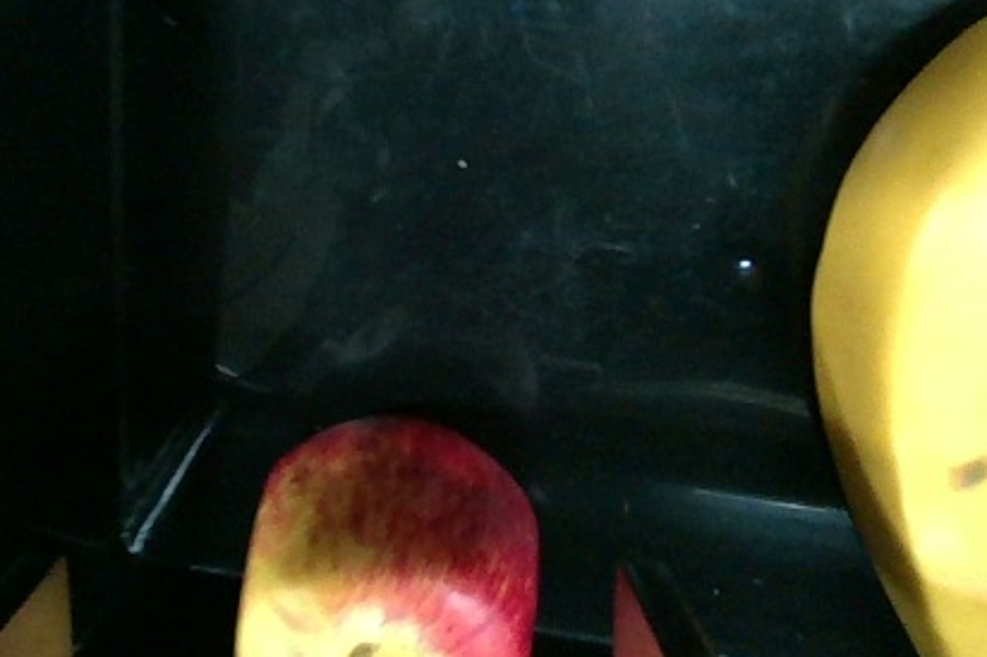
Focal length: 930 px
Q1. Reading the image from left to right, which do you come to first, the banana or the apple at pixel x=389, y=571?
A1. The apple.

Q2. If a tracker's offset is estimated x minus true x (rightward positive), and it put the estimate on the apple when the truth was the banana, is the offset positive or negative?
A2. Negative.

